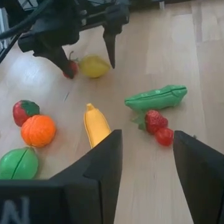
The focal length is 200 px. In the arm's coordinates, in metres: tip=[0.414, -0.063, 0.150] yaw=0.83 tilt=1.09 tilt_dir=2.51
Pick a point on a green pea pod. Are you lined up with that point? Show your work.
Green pea pod: pixel (157, 98)
Spot straight below the gripper: (165, 219)
Offset right in the picture ≈ 0.007 m (measured parallel to the ground, though from here the point appears left of the landing spot)
Offset up in the picture ≈ 0.155 m
Picture right, in the arm's axes = (cos(yaw), sin(yaw)) = (cos(0.83), sin(0.83)) = (0.675, 0.738)
Picture up, in the arm's axes = (-sin(yaw), cos(yaw)) = (-0.738, 0.675)
Move = offset right × picture right + offset up × picture up = 0.007 × (0.675, 0.738) + 0.155 × (-0.738, 0.675) = (-0.110, 0.110) m
Target = tip + move = (0.414, -0.063) + (-0.110, 0.110) = (0.304, 0.047) m
Length of the move = √((-0.110)² + 0.110²) = 0.156 m
Lined up (within 0.02 m)? 0.156 ≥ 0.02, so no
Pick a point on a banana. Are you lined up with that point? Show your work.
Banana: pixel (96, 126)
Spot straight below the gripper: (165, 219)
Offset right in the picture ≈ -0.082 m
Offset up in the picture ≈ 0.115 m
Picture right, in the arm's axes = (cos(yaw), sin(yaw)) = (cos(0.83), sin(0.83)) = (0.675, 0.738)
Picture up, in the arm's axes = (-sin(yaw), cos(yaw)) = (-0.738, 0.675)
Move = offset right × picture right + offset up × picture up = -0.082 × (0.675, 0.738) + 0.115 × (-0.738, 0.675) = (-0.140, 0.017) m
Target = tip + move = (0.414, -0.063) + (-0.140, 0.017) = (0.274, -0.046) m
Length of the move = √((-0.140)² + 0.017²) = 0.141 m
Lined up (within 0.02 m)? 0.141 ≥ 0.02, so no
